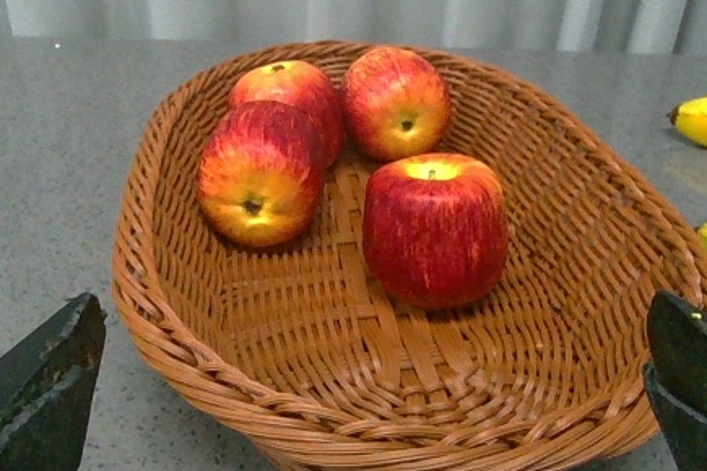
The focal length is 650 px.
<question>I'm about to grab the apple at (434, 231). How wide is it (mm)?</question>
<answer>Roughly 61 millimeters.</answer>
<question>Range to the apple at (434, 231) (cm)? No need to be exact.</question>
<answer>The depth is 27 centimeters.</answer>
